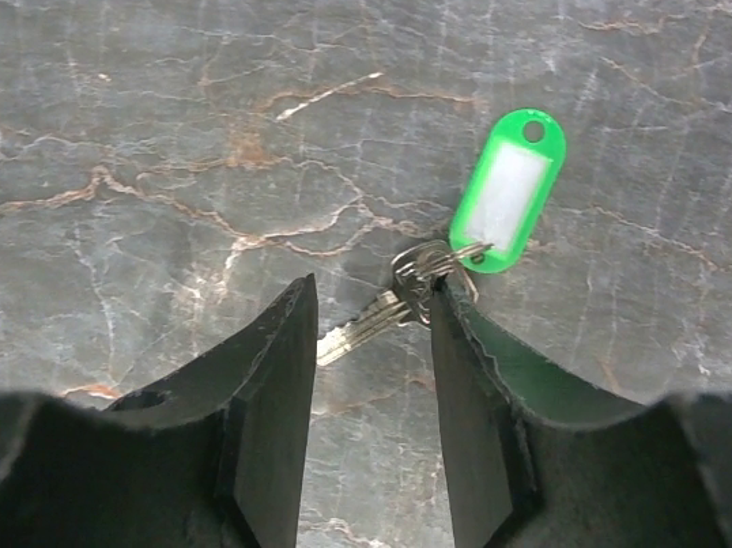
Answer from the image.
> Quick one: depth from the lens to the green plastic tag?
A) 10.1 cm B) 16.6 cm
B
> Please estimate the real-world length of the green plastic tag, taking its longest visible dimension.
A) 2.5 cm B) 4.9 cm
B
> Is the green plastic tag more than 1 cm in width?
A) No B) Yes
B
